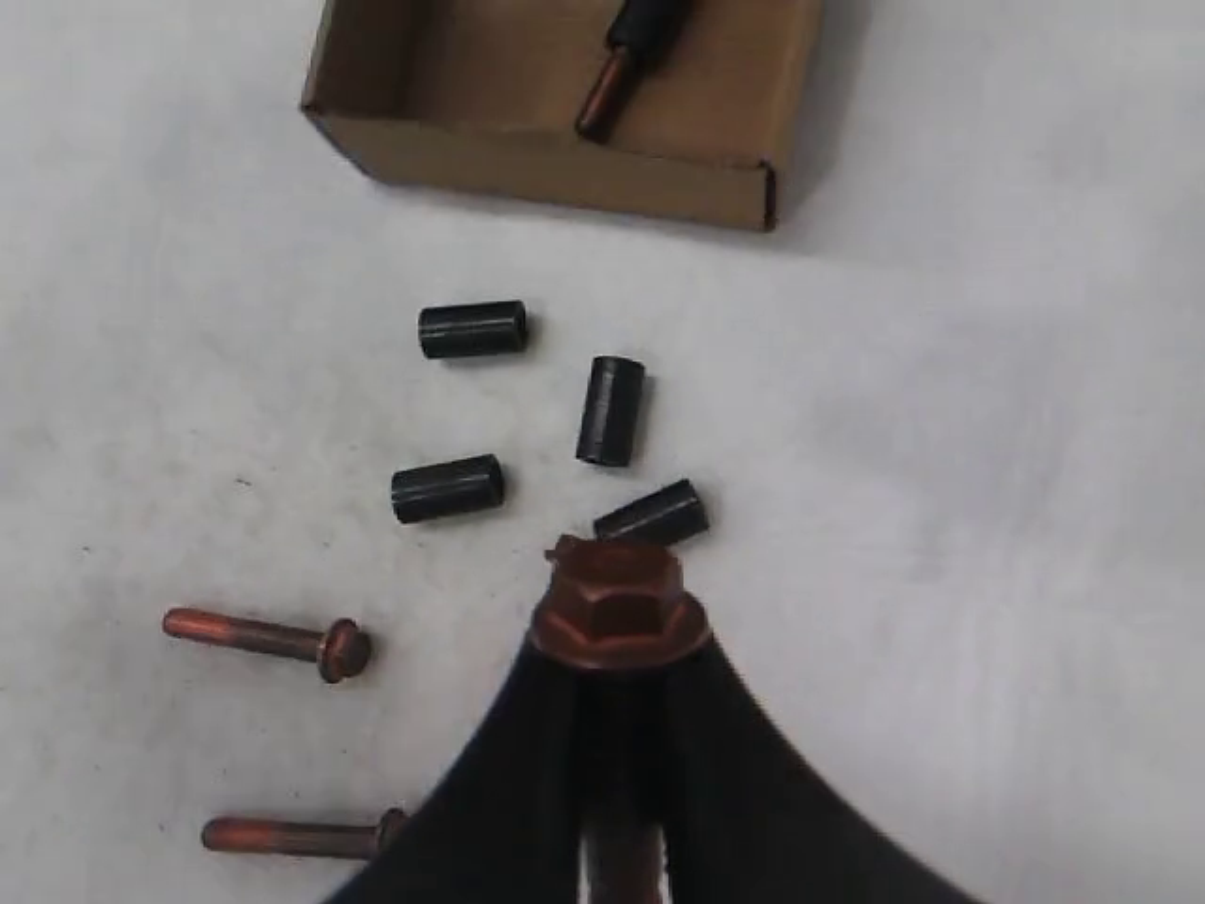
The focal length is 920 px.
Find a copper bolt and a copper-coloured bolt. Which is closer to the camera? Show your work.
Copper bolt: at (341, 650), depth ≈ 29.1 cm
Copper-coloured bolt: at (616, 611), depth ≈ 10.0 cm
Depths: 10.0 < 29.1
Answer: copper-coloured bolt
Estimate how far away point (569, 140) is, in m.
0.267
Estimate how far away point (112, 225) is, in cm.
33.9
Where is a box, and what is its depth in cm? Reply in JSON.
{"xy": [433, 93], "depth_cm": 32.4}
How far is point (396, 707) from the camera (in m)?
0.300
